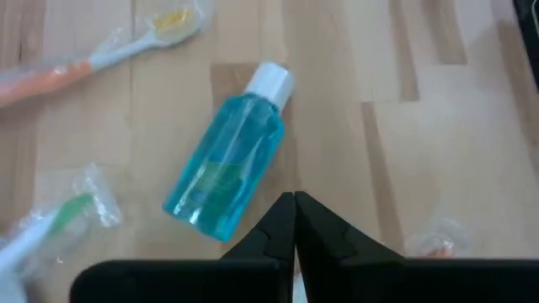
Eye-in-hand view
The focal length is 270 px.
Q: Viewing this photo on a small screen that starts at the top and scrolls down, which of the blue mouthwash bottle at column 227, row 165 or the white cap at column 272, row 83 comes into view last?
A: the blue mouthwash bottle
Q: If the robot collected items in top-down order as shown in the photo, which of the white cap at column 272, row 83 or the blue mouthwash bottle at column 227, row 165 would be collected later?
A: the blue mouthwash bottle
